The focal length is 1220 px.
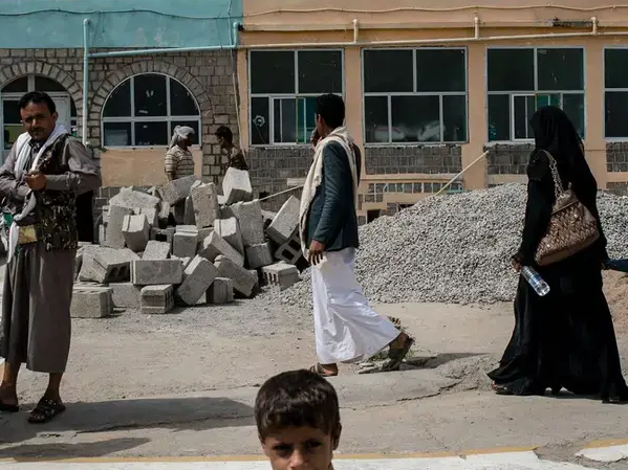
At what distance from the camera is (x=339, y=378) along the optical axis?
7.64 m

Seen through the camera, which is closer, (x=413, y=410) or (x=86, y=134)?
(x=413, y=410)

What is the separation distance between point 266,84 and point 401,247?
11.3m

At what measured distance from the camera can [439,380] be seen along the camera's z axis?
24.7 feet

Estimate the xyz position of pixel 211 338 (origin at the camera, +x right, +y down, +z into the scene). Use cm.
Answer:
(-85, 85, 1007)

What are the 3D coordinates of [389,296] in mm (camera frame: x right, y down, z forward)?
(754, 618, 12282)

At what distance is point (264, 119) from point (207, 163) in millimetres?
1456

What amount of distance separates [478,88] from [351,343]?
668 inches

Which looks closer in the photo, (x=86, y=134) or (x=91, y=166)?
(x=91, y=166)

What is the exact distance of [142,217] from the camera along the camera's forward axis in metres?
13.2

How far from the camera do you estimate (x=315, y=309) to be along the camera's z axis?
768 centimetres

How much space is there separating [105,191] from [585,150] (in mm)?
9725

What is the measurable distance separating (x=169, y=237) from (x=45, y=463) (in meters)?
7.58

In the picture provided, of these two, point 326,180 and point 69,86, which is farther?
point 69,86

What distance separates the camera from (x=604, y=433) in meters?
6.06

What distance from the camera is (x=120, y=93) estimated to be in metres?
24.3

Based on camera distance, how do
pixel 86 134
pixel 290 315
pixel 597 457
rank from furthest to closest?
pixel 86 134, pixel 290 315, pixel 597 457

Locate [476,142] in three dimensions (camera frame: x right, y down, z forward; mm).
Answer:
(3203, -1822, 24119)

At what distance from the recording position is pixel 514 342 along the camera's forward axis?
7.09 m

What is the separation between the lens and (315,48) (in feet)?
78.5

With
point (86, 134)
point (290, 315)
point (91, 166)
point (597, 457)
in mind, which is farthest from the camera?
point (86, 134)

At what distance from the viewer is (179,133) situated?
16.8 metres

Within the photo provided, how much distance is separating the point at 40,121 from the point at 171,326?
14.5 ft
